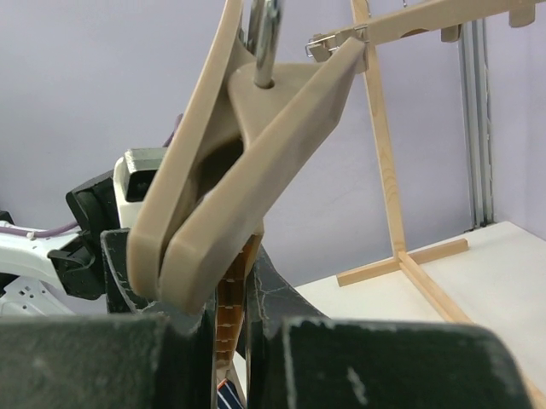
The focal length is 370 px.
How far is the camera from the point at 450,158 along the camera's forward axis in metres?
0.849

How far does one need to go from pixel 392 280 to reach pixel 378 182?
21.6 centimetres

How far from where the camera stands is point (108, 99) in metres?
0.683

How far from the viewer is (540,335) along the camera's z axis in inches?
22.70

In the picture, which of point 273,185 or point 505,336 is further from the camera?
point 505,336

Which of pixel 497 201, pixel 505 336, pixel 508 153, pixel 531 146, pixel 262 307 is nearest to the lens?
pixel 262 307

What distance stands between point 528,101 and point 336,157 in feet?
1.131

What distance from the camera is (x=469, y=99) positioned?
0.791m

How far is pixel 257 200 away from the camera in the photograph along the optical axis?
3.06 inches

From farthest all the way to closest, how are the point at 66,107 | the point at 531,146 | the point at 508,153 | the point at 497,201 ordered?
the point at 497,201 > the point at 508,153 > the point at 531,146 > the point at 66,107

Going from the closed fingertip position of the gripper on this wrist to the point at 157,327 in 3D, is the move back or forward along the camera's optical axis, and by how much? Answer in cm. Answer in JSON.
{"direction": "back", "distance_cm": 11.6}

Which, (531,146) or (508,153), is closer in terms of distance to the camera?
(531,146)

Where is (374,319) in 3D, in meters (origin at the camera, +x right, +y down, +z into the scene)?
(0.180, 0.206, 0.681)

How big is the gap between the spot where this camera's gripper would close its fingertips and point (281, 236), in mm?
705

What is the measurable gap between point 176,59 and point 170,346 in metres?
0.727

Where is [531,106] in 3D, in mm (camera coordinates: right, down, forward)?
(453, -174, 695)

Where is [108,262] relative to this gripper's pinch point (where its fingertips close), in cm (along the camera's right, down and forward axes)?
(-10.1, 2.4, 10.5)

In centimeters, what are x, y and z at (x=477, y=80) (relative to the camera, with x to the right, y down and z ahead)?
(40.5, -24.8, 77.5)

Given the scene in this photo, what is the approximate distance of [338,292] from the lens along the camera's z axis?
77.2 centimetres

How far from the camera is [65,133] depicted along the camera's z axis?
2.264ft

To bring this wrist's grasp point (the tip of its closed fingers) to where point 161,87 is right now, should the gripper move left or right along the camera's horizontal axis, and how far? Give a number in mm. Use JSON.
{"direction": "left", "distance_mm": 198}

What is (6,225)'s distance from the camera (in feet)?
1.527

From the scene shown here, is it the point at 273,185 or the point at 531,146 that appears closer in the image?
the point at 273,185

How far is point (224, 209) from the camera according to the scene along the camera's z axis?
0.239ft

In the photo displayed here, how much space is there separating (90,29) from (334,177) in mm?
562

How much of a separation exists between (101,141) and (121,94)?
0.343 ft

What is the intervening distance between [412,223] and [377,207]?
0.329 feet
